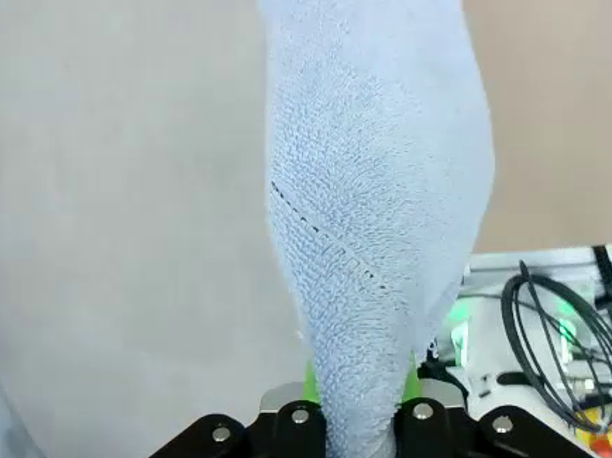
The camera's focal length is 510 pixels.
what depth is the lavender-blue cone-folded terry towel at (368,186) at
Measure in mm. About 135 mm
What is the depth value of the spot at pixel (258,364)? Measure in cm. About 193.0 cm
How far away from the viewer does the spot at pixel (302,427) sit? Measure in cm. About 10.9 cm
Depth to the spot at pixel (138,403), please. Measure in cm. About 234.1 cm
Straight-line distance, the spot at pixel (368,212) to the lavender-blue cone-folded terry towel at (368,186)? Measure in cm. About 0.7 cm
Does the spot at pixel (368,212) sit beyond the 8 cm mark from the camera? Yes
